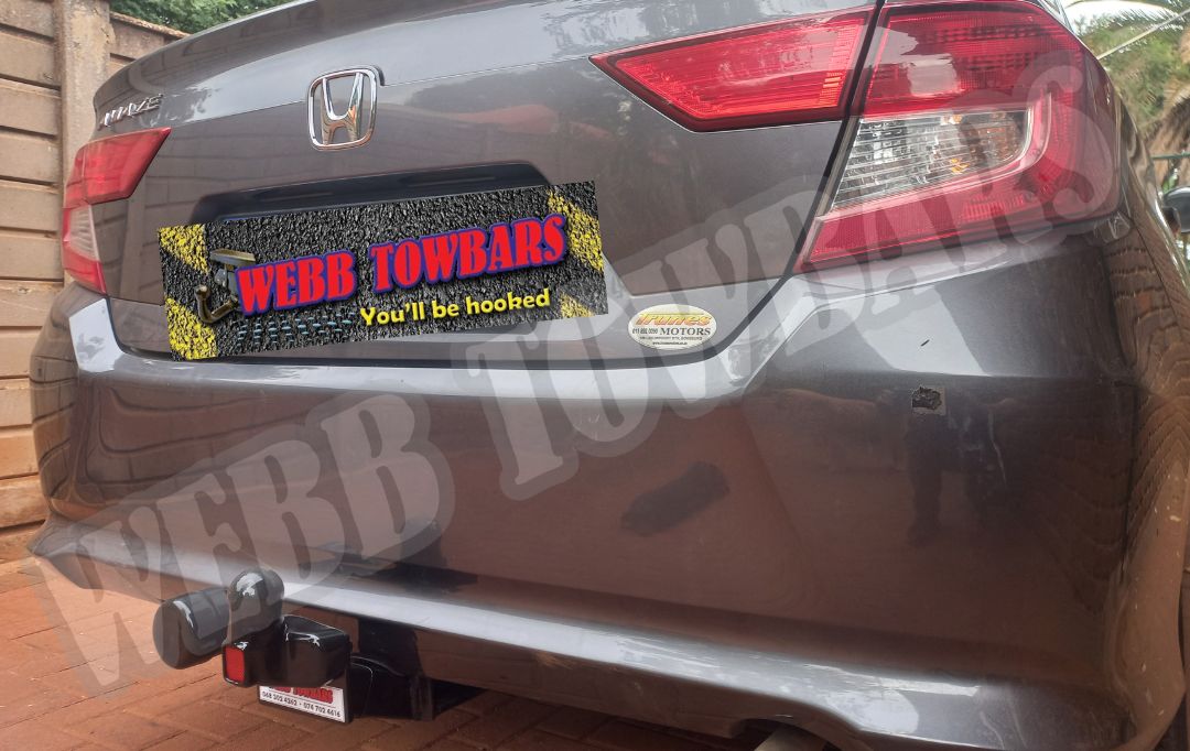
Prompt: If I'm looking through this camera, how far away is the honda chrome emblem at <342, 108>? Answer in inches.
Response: 57

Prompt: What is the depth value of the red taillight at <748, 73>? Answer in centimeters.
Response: 130

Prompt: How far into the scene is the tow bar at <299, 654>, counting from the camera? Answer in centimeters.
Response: 143

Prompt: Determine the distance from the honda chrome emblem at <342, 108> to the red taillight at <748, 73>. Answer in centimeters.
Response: 39

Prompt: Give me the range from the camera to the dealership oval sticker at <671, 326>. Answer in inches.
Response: 52

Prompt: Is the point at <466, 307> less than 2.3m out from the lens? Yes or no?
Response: Yes.

